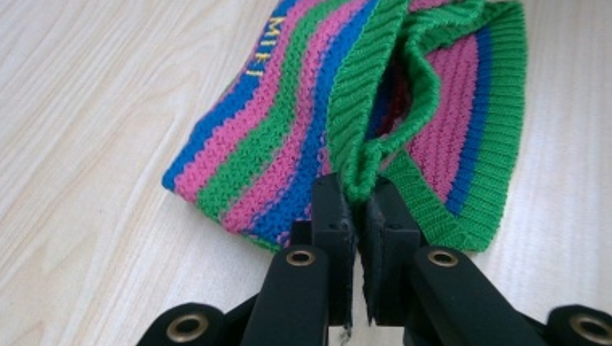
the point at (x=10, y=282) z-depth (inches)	6.5
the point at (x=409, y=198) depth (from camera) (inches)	5.4
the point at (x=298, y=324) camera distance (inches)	2.2
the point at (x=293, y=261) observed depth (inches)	2.8
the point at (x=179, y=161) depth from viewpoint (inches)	5.6
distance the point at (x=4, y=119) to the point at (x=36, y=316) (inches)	4.9
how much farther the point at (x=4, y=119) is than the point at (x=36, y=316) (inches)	2.2
